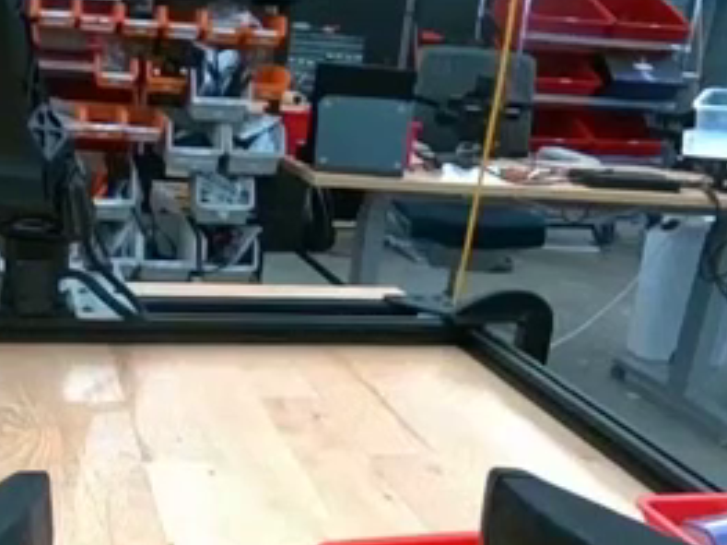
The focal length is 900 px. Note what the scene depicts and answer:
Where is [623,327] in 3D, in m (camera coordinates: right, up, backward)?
(1.019, -0.237, -3.910)

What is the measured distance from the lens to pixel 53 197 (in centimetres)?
64.8

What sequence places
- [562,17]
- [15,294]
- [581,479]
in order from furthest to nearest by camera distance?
[562,17] > [15,294] > [581,479]

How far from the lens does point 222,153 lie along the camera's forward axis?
2278mm

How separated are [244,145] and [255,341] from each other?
5.350 ft

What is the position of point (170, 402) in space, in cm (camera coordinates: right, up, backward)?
(-13.6, -9.0, -60.7)

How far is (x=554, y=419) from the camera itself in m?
0.672

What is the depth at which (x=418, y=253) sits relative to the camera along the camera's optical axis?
3.567 metres

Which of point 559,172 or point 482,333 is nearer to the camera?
point 482,333

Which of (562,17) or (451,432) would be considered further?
(562,17)

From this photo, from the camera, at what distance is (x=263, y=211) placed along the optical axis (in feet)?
8.122

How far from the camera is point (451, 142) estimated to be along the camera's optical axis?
2846mm

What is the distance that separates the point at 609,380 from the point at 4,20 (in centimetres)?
297.1

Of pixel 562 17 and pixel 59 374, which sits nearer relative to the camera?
pixel 59 374

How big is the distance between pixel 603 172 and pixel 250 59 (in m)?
1.085

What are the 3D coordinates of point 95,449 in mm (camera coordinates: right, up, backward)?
(-163, -107, -518)

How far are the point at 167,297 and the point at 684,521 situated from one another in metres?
0.500

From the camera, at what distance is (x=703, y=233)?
3077 mm

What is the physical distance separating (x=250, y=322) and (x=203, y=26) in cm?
164.4

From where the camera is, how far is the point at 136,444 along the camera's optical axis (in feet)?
1.757

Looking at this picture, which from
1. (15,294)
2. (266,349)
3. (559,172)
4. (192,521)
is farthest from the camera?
(559,172)

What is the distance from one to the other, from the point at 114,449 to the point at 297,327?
0.872 ft

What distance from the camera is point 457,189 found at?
2370 mm
